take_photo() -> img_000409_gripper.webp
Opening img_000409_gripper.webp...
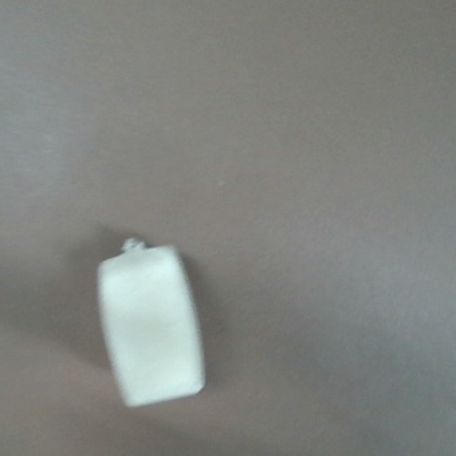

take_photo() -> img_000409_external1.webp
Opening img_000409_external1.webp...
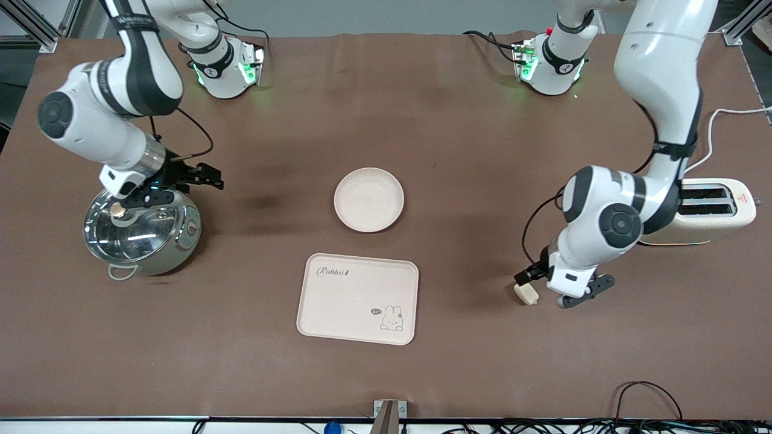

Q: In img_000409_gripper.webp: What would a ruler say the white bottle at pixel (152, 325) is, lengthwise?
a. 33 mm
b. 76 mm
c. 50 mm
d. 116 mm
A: b.
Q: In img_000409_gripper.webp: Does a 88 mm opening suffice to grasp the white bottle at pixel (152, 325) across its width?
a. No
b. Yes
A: b.
